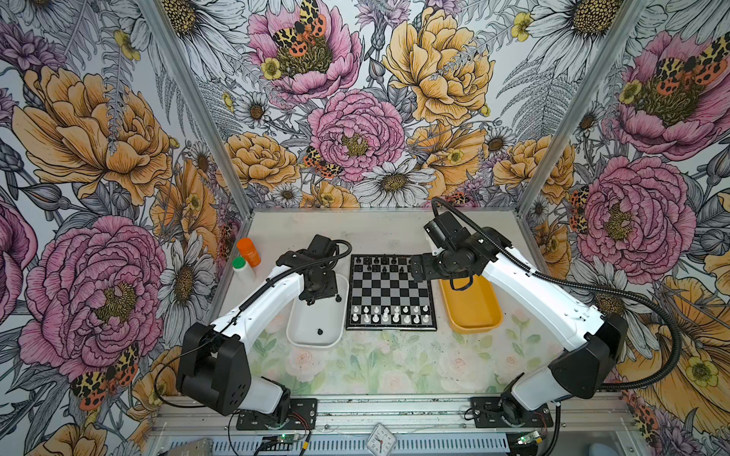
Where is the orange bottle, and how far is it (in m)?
(248, 249), 1.002 m
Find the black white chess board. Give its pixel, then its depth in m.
(384, 292), 0.970 m
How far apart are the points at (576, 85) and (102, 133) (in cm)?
126.5
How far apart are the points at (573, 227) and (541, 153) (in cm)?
30.4
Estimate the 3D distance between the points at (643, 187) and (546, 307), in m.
0.54
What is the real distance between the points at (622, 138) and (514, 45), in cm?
39.2
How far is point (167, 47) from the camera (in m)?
0.78
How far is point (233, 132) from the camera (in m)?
1.01
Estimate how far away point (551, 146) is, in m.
1.04
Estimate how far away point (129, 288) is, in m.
0.67
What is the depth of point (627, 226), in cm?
77.4
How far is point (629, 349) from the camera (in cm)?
76.3
